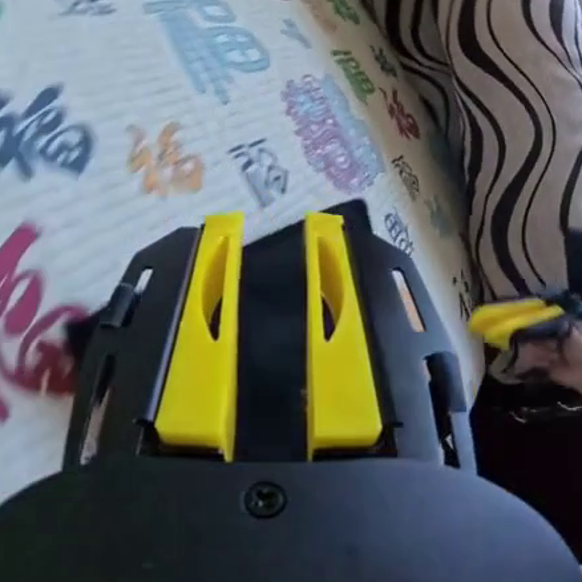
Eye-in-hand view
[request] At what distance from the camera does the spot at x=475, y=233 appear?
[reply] The depth is 67.3 centimeters.
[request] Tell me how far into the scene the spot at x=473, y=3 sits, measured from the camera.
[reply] That's 48.6 centimeters.
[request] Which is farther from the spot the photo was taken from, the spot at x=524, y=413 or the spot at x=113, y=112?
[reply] The spot at x=524, y=413 is deeper.
